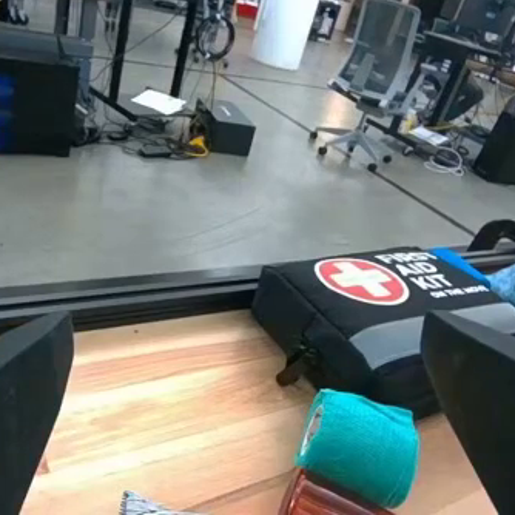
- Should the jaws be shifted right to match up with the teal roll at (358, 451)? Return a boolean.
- true
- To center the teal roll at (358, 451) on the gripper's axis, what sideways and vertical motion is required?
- right: 0.066 m; down: 0.130 m
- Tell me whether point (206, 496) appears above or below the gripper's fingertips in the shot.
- below
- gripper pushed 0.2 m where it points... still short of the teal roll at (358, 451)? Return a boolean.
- false
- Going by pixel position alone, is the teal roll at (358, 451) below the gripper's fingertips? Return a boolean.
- true
